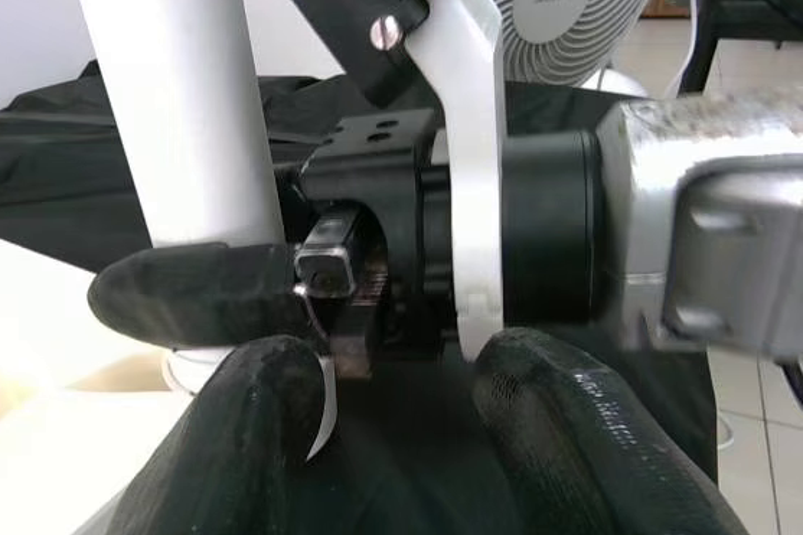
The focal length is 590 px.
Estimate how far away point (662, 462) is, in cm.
6.1
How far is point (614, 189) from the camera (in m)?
0.119
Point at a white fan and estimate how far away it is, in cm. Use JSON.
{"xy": [567, 18], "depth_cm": 47.6}
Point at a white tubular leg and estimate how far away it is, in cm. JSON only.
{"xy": [170, 32], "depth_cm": 12.7}
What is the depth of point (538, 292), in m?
0.129
